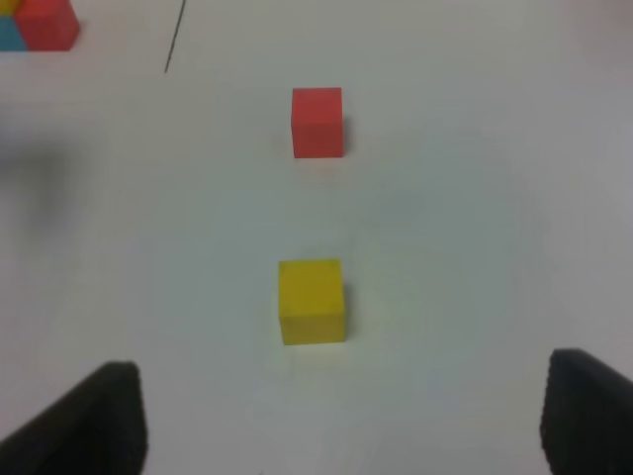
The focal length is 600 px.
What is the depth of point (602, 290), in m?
0.413
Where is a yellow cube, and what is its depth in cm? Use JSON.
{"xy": [312, 302], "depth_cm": 37.2}
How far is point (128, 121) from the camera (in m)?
0.534
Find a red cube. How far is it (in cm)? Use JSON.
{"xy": [316, 121], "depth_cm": 46.5}
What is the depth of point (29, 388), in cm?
38.2
